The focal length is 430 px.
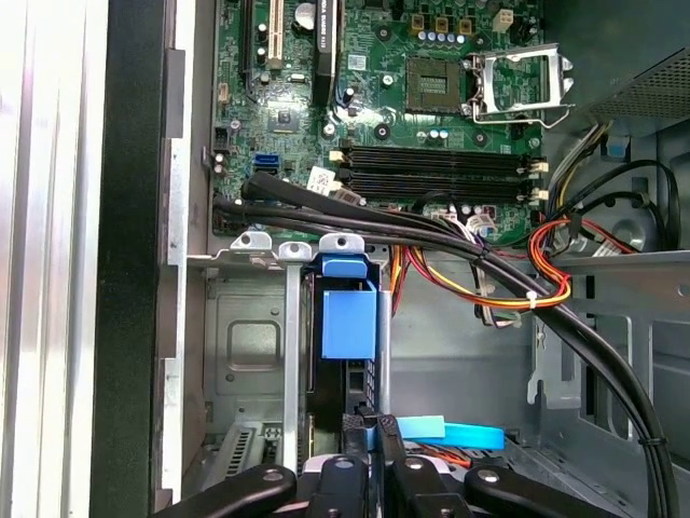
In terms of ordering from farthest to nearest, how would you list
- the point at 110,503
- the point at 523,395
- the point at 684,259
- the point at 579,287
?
the point at 523,395 → the point at 579,287 → the point at 684,259 → the point at 110,503

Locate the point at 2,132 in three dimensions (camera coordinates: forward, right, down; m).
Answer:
(0.299, -0.243, -0.093)

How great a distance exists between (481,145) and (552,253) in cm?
9.5

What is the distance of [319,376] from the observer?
0.17m

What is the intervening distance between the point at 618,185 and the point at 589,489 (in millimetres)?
230

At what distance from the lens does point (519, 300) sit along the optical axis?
0.754 ft

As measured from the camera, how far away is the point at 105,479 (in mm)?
135

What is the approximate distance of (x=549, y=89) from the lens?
30.7 cm

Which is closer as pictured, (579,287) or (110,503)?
(110,503)

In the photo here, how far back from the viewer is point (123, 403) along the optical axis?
137 mm

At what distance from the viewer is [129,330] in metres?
0.14

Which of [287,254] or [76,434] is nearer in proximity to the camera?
[287,254]

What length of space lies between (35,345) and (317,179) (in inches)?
9.35

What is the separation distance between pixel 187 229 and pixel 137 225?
0.02m

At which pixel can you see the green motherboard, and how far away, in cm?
(356,97), 31.0 cm

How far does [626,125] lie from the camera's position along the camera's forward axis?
1.048ft

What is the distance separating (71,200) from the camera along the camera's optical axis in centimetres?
30.3

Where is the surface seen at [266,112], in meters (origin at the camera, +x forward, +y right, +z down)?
(0.302, -0.056, -0.107)

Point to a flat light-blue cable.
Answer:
[458, 435]
